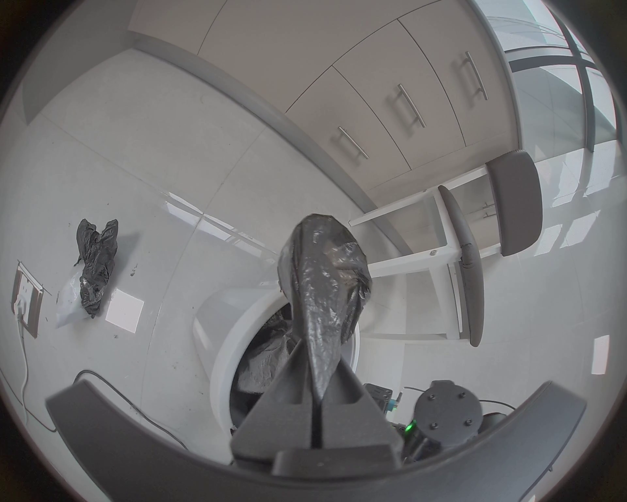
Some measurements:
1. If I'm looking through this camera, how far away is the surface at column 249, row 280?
approx. 40.6 cm
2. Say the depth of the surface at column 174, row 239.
approx. 30.3 cm
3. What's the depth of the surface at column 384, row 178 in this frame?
approx. 62.1 cm
